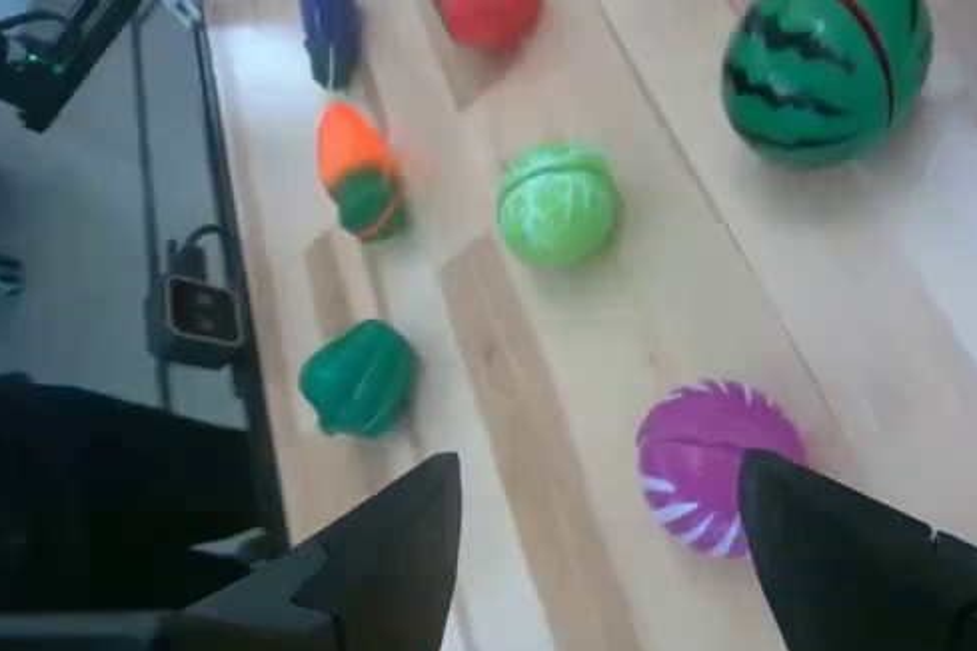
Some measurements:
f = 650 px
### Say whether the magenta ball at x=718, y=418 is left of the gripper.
No

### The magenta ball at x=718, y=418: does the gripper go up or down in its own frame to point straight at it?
Down.

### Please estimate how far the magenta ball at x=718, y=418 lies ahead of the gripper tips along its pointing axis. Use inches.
Roughly 3.1in.

